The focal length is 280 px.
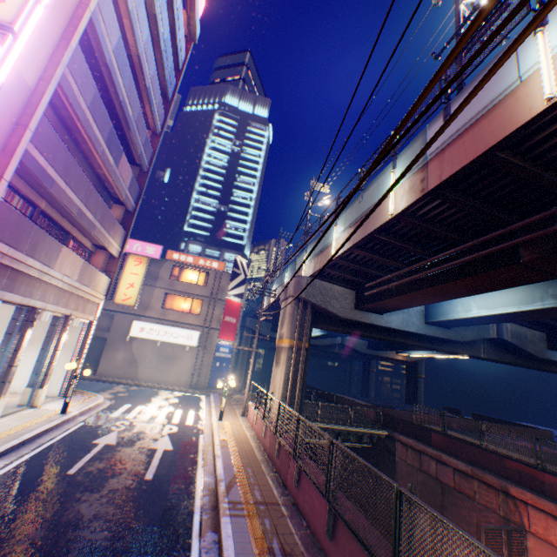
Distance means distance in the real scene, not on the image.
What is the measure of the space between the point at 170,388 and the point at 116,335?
7.15m

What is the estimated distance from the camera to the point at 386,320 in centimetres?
1905

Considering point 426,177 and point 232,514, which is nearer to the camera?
point 232,514

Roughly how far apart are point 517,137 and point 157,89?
64.6 feet

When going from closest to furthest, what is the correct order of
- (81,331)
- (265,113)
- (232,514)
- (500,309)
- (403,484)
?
1. (232,514)
2. (500,309)
3. (81,331)
4. (403,484)
5. (265,113)

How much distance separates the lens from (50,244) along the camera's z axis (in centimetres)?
1066

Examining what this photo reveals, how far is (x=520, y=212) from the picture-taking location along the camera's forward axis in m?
9.03

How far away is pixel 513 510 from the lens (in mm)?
11750

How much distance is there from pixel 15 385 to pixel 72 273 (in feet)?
25.9

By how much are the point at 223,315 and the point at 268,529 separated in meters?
23.1

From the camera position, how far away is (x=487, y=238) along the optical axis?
31.9ft

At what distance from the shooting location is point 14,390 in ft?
48.5

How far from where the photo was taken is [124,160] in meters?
15.4

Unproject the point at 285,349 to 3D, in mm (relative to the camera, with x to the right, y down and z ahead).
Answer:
(417, 4533, 17797)

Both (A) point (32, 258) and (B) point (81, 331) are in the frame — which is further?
(B) point (81, 331)

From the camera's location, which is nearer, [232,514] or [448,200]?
[232,514]

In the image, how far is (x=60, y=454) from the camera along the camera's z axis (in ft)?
29.2

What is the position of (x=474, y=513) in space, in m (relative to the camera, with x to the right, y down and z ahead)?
(9.33, 11.19, 13.24)

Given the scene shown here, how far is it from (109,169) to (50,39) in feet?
18.8

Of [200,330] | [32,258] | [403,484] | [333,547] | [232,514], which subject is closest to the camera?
[333,547]

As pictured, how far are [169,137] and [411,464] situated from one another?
6998 cm

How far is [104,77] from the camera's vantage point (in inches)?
516

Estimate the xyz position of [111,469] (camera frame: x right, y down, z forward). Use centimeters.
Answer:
(-507, 581, 848)
